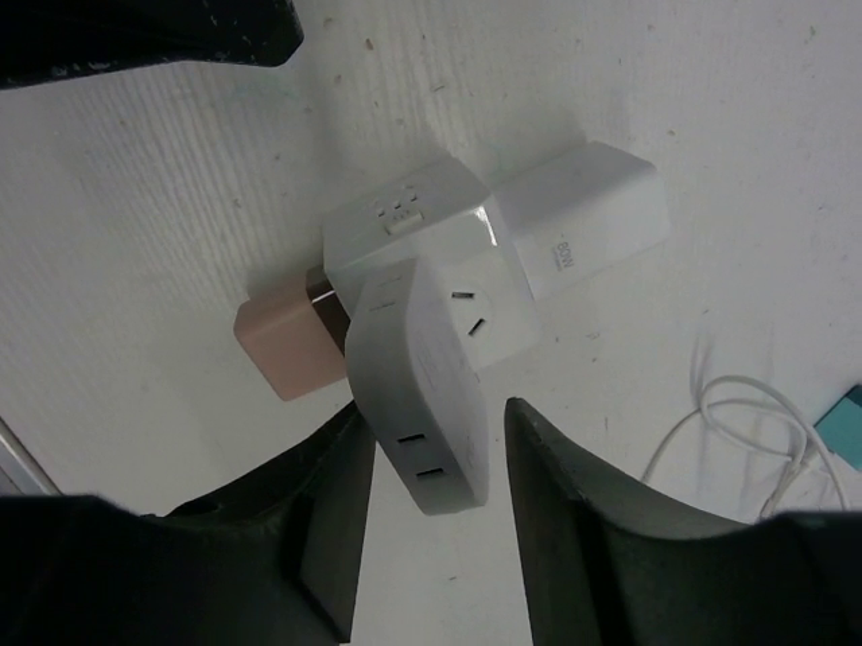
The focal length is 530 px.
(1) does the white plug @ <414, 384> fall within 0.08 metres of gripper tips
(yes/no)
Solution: yes
